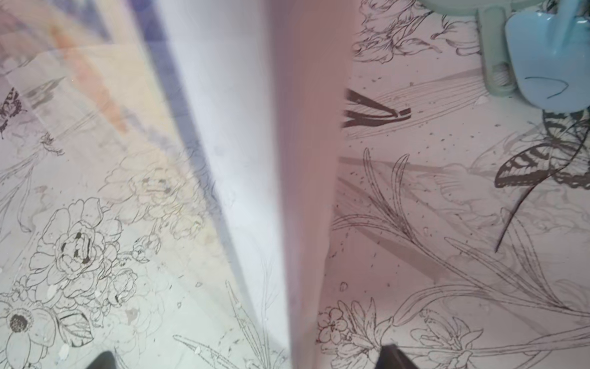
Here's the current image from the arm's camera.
lens-to-surface at (74, 347) distance = 275 mm
the surface at (195, 364) depth from viewpoint = 253 mm
closer to viewer the surface at (367, 350) vs the surface at (118, 263) = the surface at (367, 350)
range the surface at (409, 327) to the surface at (118, 263) = 247 mm
Euclidean the surface at (367, 350)–the surface at (195, 364) = 128 mm
